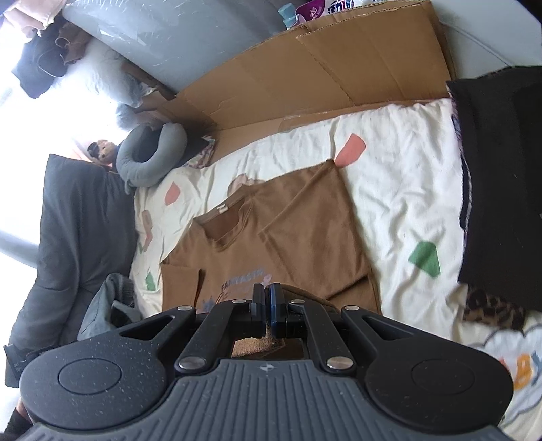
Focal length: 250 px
Q1. What is the true 3D distance from point (72, 139) to point (211, 183)?
A1. 65.2 centimeters or so.

Q2. Are the camera and point (346, 94) more than 100 centimeters apart? Yes or no?
A2. No.

Q3. Estimate the distance between the camera and point (336, 254).
A3. Point (336, 254) sits about 37.2 centimeters away.

Q4. Looking from the camera, how much further away is point (393, 258) than point (421, 310)?
A4. Point (393, 258) sits 5.6 centimeters further back.

